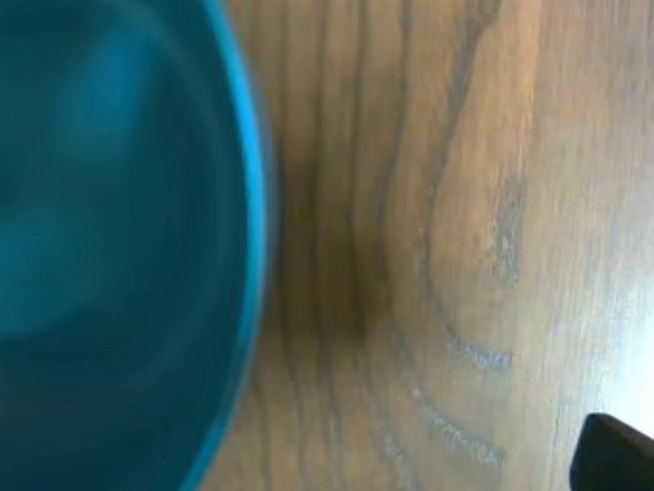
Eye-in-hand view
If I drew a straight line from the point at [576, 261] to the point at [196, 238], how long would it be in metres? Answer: Approximately 0.091 m.
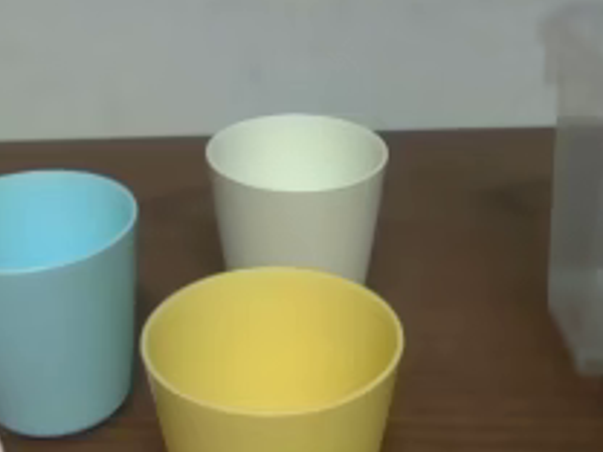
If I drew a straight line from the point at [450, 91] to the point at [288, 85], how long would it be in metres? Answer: Approximately 0.104 m.
